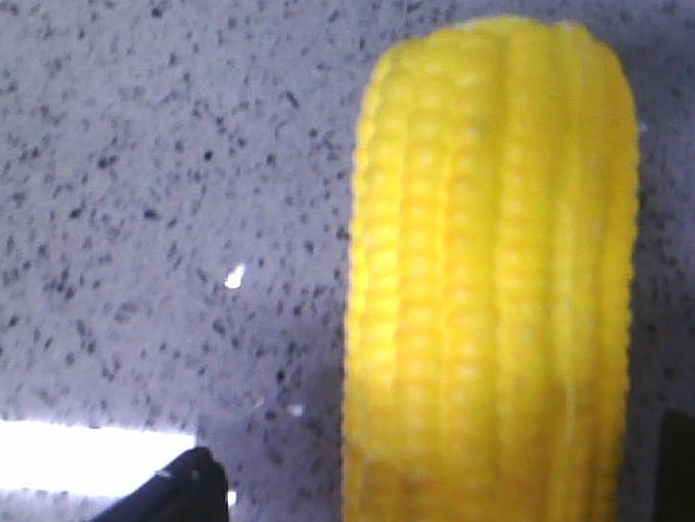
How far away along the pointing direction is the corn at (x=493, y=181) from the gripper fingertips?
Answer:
1.0 centimeters
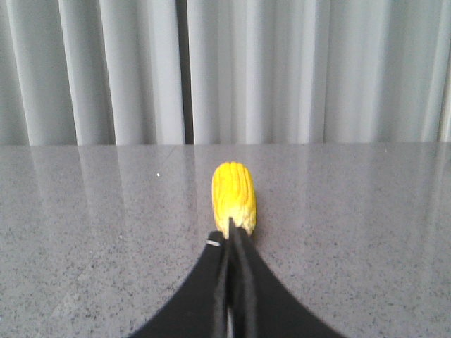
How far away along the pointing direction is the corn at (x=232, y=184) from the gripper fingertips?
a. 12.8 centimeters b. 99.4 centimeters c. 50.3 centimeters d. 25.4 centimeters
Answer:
d. 25.4 centimeters
